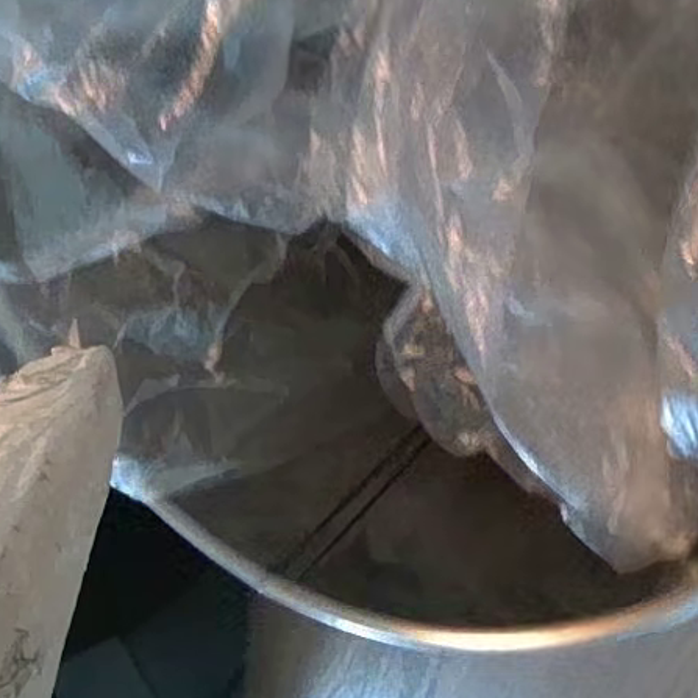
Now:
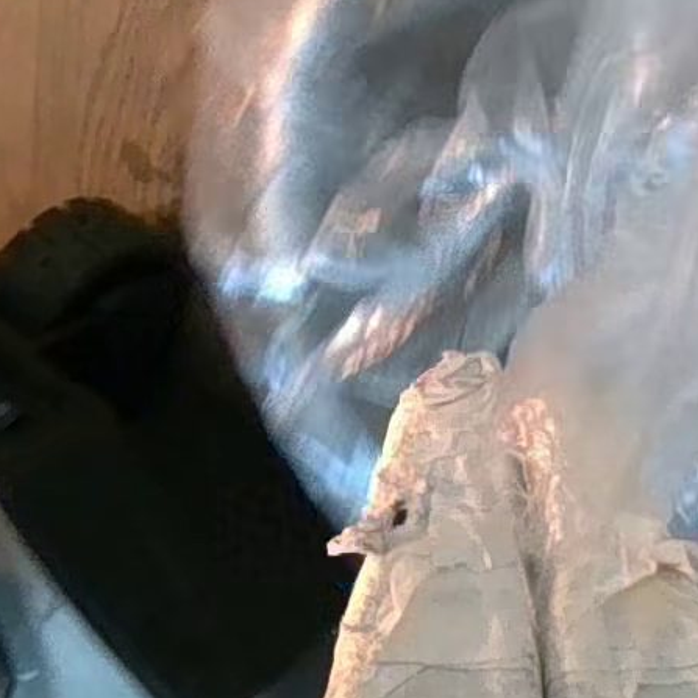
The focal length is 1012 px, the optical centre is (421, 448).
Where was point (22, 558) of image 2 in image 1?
out of view
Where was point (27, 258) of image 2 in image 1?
out of view
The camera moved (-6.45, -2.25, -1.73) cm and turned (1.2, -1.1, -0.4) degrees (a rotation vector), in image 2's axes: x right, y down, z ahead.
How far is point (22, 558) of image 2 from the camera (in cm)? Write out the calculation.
Match in image 1: out of view, so can't triangulate
Depth by eye ≈ 44.6 cm
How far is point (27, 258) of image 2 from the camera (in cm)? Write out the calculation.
Match in image 1: out of view, so can't triangulate
Depth by eye ≈ 57.5 cm
